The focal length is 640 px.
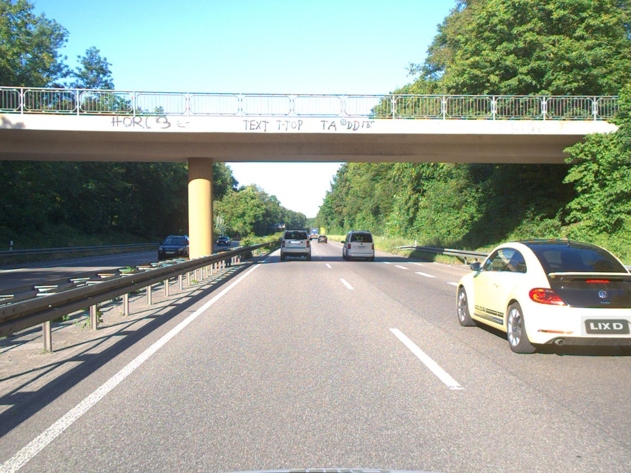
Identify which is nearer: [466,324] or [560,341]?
[560,341]

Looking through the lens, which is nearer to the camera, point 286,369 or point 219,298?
point 286,369

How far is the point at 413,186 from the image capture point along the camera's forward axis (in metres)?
61.5

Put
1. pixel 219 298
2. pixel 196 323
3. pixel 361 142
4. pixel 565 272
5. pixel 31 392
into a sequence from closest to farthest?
pixel 31 392
pixel 565 272
pixel 196 323
pixel 219 298
pixel 361 142

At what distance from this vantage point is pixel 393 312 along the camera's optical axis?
12750mm

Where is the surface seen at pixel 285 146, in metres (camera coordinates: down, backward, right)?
(-3.73, -27.69, -1.30)

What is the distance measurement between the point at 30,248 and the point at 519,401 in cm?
4696

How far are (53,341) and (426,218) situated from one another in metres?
51.4

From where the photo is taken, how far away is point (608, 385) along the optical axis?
22.0 ft

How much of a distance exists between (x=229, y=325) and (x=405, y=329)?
292 cm

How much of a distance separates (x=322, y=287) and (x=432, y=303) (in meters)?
4.86

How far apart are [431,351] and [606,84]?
29.1m

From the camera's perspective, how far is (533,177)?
3555cm

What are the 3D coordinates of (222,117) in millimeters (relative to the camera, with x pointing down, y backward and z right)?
(-4537, -25439, -3727)

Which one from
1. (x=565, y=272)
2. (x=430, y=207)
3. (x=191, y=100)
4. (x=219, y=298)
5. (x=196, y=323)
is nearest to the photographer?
(x=565, y=272)

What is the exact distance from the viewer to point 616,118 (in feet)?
80.7

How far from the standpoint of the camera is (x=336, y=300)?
49.2 feet

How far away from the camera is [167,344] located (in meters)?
8.83

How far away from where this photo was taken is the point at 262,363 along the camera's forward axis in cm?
763

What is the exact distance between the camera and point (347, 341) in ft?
30.0

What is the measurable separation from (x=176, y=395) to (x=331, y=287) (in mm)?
12753

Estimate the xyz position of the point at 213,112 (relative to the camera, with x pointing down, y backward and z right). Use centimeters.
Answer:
(-477, -2557, -413)

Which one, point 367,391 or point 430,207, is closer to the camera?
point 367,391
